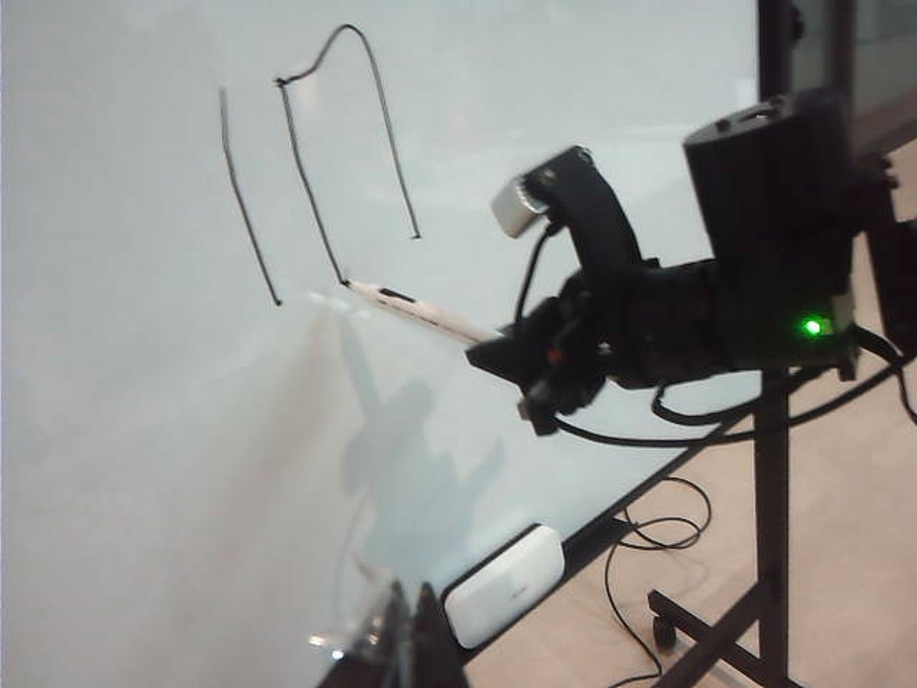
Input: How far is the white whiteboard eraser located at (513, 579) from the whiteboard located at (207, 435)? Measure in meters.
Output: 0.315
